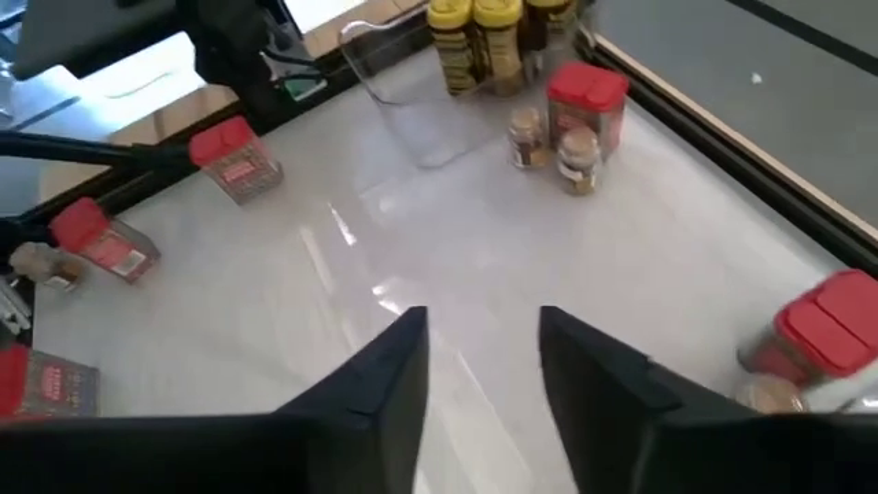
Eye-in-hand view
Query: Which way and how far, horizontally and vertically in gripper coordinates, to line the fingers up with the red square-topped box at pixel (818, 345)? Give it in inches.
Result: 8.1 in right / 3.5 in down
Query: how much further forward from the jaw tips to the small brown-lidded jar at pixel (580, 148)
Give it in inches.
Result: About 12.2 in
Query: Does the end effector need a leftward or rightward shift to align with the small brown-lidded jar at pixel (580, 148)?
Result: Right
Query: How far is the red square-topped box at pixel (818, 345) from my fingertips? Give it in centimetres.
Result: About 25.8 cm
